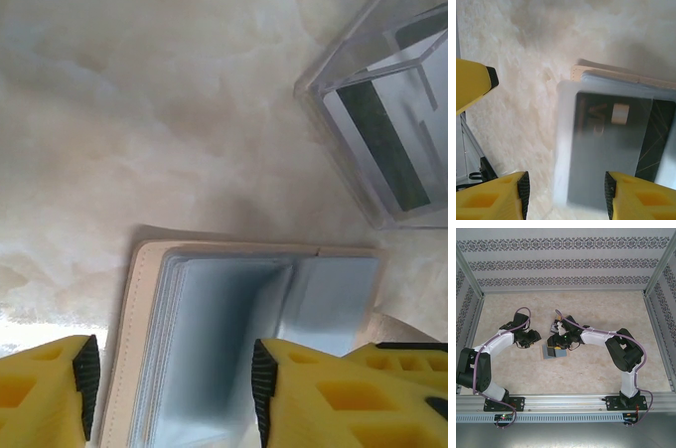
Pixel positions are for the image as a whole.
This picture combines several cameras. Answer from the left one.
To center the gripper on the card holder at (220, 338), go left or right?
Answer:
Right.
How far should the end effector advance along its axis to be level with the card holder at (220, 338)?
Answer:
0.064 m.
